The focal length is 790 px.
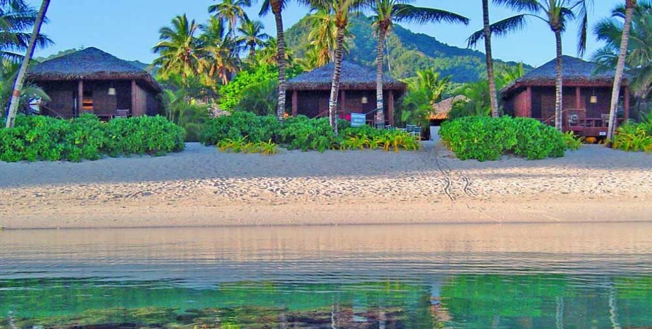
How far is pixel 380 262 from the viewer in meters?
9.73

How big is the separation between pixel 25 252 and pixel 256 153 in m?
12.7

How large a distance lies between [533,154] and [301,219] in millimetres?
9775

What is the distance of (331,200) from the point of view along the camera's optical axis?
17.5m

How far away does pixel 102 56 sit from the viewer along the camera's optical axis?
95.5 ft

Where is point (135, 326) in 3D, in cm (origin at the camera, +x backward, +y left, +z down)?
(-618, 149, 126)

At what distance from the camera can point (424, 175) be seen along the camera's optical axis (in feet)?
67.1

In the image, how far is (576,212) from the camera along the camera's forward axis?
53.2 feet

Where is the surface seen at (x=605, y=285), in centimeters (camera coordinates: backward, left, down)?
(-792, -279, 121)

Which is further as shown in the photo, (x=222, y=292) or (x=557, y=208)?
(x=557, y=208)

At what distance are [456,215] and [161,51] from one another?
36115mm

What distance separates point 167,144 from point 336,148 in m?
5.15

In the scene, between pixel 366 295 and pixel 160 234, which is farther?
pixel 160 234

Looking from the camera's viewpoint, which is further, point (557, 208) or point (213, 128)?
point (213, 128)

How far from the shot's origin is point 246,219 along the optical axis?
15805 mm

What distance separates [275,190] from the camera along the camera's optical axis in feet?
60.5

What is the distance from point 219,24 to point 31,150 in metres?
29.7

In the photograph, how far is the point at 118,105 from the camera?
29859mm

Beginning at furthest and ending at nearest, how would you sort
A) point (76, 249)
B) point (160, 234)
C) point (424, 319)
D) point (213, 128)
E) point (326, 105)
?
point (326, 105), point (213, 128), point (160, 234), point (76, 249), point (424, 319)

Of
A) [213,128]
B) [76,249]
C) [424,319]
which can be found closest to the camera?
[424,319]

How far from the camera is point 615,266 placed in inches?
365

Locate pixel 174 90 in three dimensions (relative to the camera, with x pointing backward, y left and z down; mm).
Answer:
(-36656, 7003, -3434)

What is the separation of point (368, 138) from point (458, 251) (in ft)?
47.4
